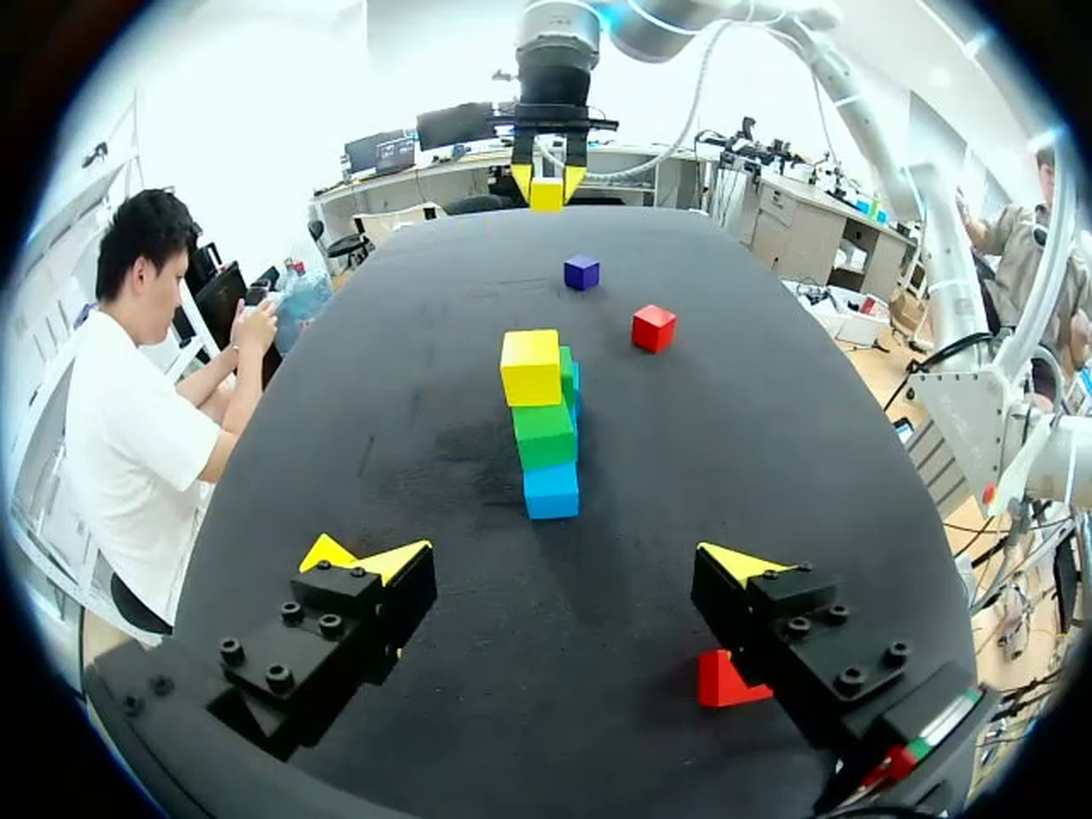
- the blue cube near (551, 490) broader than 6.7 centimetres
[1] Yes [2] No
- 2
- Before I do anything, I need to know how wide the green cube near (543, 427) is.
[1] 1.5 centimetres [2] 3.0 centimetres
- 2
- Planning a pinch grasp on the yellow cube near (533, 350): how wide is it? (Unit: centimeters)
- 3.1 centimetres.
